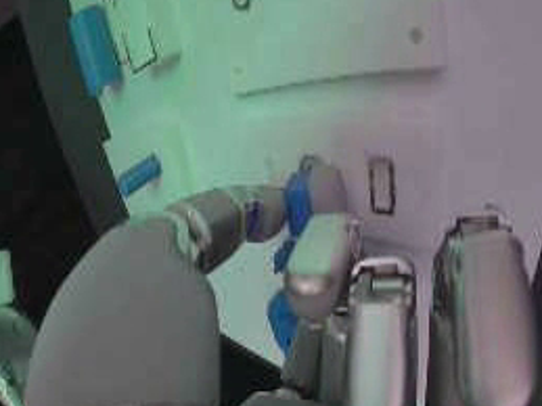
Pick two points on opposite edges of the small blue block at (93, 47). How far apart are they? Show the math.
True size ~ 6.1 cm
Opposite edges: (83, 10), (105, 87)
Size in pixels = sqrt((105 - 83)**2 + (87 - 10)**2) = 80 px
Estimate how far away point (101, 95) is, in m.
0.277
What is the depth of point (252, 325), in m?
0.280
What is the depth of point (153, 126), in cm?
22.7
